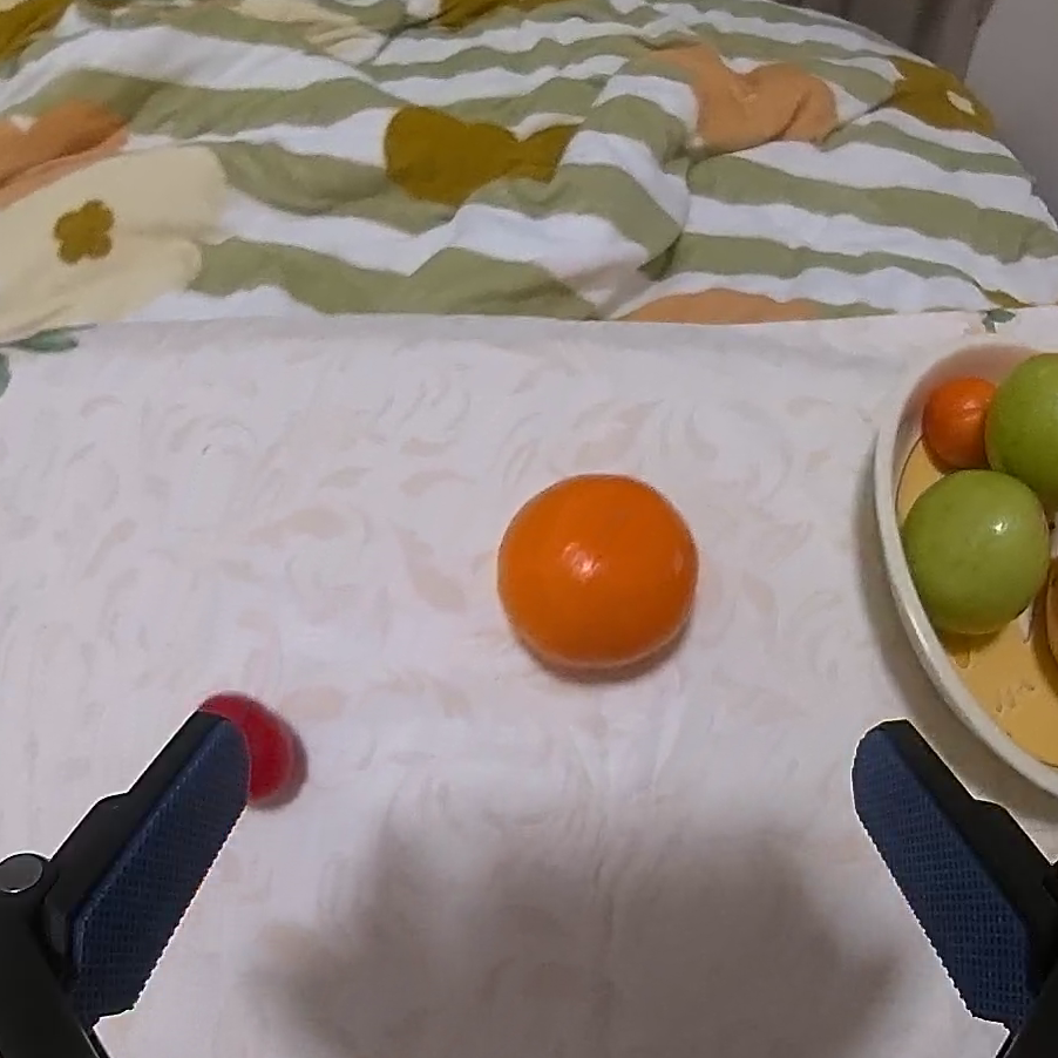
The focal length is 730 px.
Suppose the mandarin seen at [595, 567] leans over sideways onto the green apple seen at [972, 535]. Which side of the mandarin seen at [595, 567] should be propped, right or left, camera's view? Return JSON. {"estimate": "right"}
To put the green apple dead centre, is aiming the camera a bit more to the right the correct fix? Return JSON. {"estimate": "yes"}
